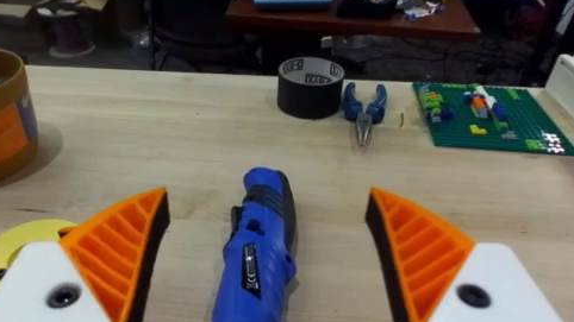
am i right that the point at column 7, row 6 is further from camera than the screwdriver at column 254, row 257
yes
